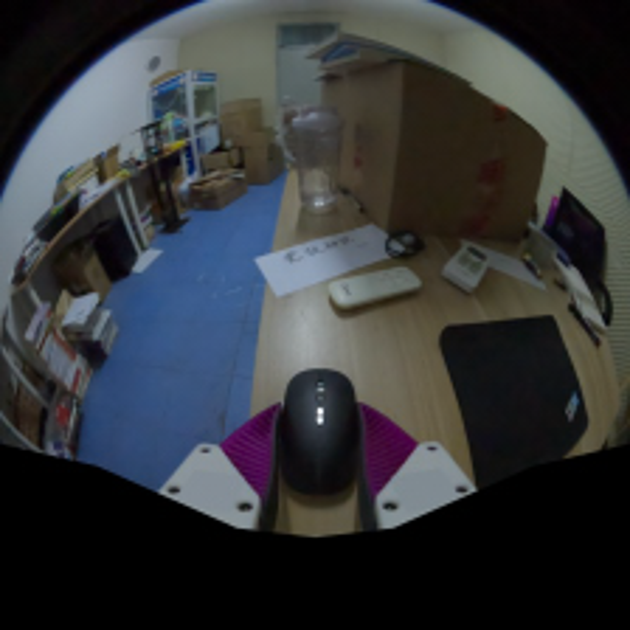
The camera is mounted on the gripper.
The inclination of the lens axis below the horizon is 49°.
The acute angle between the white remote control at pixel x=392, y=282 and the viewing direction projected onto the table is 71°.
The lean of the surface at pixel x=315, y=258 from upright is 89°.
